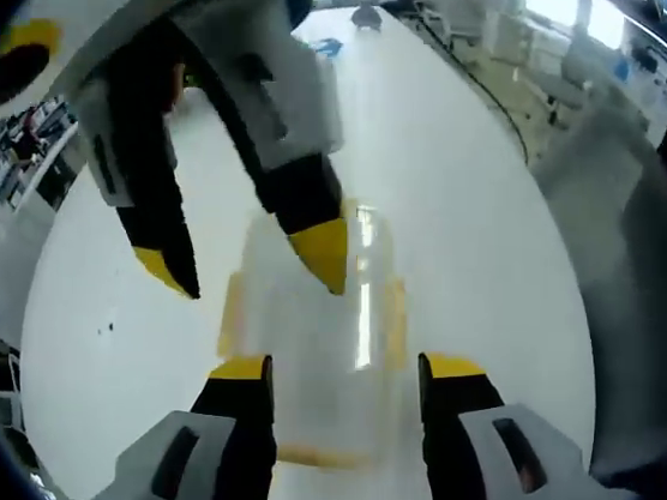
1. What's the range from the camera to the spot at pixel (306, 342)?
~21.3 centimeters.
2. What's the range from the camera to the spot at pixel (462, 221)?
~25.0 centimeters.
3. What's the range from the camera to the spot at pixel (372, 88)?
~40.6 centimeters.
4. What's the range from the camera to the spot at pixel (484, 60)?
~196.9 centimeters.
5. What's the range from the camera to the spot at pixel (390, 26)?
~68.2 centimeters.
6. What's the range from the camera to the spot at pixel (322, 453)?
~16.3 centimeters.
